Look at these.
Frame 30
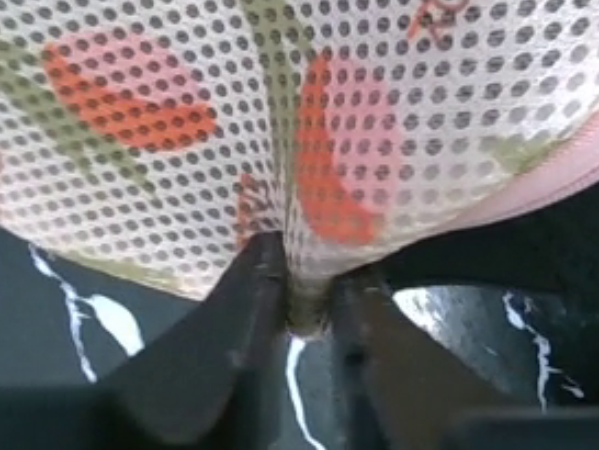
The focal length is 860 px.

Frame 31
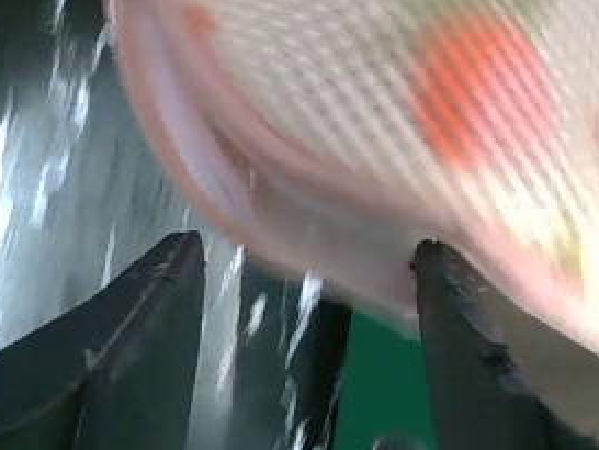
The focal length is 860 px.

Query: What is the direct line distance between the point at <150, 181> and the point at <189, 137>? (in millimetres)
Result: 112 millimetres
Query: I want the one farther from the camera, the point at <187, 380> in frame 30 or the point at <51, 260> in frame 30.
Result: The point at <51, 260> in frame 30
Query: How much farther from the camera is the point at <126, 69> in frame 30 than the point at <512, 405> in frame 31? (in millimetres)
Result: 48 millimetres
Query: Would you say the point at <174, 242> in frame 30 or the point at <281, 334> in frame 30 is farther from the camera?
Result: The point at <174, 242> in frame 30
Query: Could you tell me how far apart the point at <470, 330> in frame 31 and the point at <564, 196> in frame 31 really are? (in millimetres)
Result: 31 millimetres
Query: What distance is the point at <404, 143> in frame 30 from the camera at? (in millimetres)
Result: 116 millimetres
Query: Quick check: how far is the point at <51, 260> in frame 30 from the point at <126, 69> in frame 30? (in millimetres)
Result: 97 millimetres
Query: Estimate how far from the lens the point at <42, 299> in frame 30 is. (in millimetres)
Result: 220 millimetres
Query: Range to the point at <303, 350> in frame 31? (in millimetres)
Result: 303 millimetres
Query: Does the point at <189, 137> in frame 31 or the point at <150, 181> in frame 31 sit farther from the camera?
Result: The point at <150, 181> in frame 31
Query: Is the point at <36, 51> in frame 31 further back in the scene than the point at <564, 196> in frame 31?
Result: Yes
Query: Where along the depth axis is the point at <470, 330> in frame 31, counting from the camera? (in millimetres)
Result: 106 millimetres
